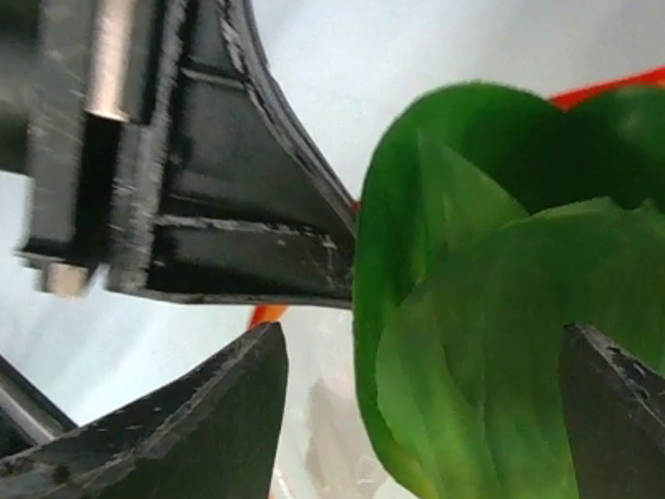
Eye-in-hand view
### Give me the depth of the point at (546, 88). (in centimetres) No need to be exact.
48

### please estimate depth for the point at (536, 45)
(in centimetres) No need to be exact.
50

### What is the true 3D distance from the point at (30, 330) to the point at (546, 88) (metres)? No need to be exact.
0.43

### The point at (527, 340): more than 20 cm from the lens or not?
Nope.

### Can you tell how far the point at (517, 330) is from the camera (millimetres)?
165

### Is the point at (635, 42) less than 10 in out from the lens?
Nope.

